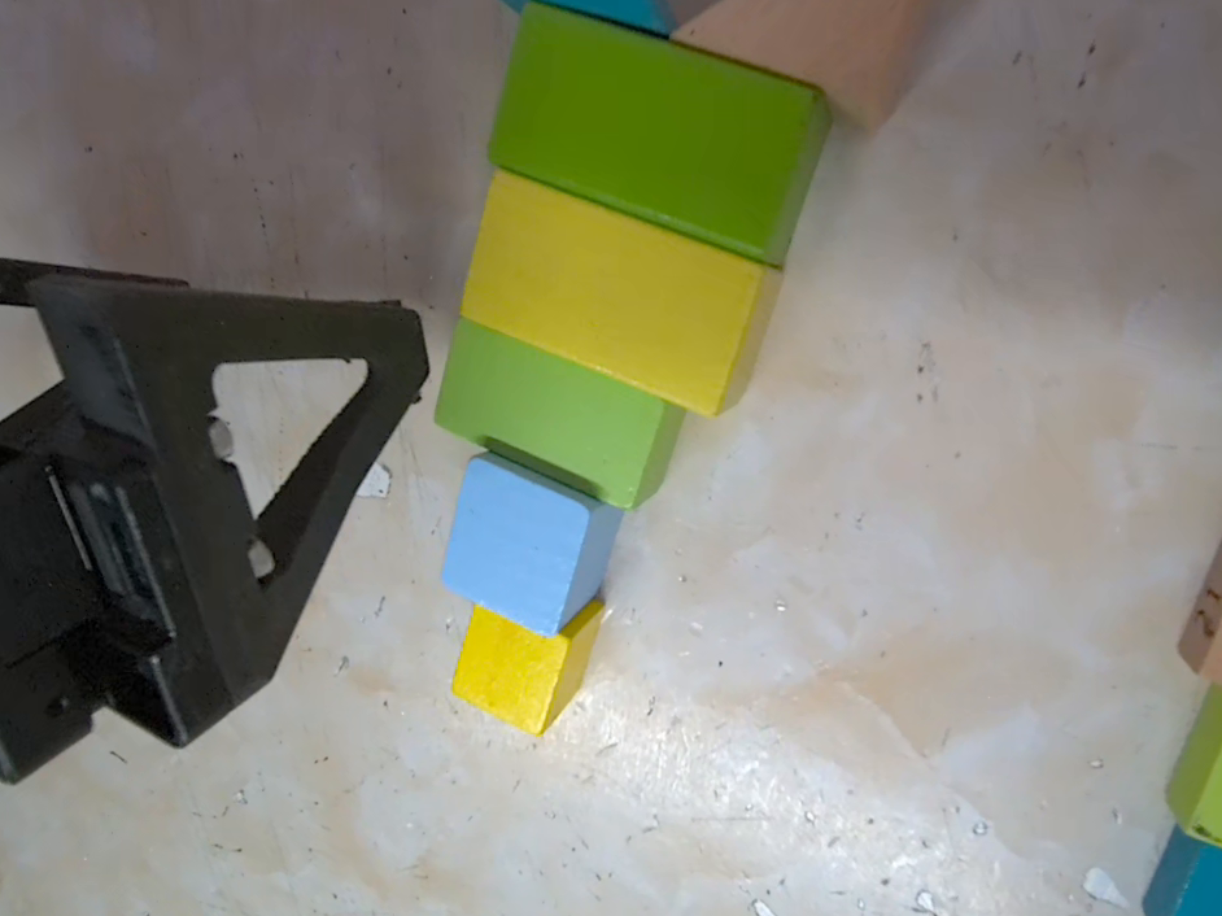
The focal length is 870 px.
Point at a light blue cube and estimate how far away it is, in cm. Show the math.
Pixel: (527, 540)
Edge pixels: (497, 613), (555, 481)
Span in pixels = sqrt((555 - 497)^2 + (613 - 481)^2) = 144 px
True span ≈ 3.1 cm
Distance from the camera = focal length * true span / span in pixels = 870 * 3.1 / 144 = 18.7 cm
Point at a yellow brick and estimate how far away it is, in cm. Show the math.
Pixel: (615, 291)
Edge pixels: (476, 246), (757, 348)
Span in pixels = sqrt((757 - 476)^2 + (348 - 246)^2) = 299 px
True span ≈ 6.3 cm
Distance from the camera = focal length * true span / span in pixels = 870 * 6.3 / 299 = 18.3 cm
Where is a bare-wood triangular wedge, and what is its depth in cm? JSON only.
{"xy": [842, 4], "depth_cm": 15.7}
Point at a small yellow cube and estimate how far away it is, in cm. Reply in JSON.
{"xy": [522, 666], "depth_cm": 20.3}
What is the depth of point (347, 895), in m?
0.262
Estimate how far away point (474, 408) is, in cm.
19.5
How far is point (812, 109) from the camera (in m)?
0.162
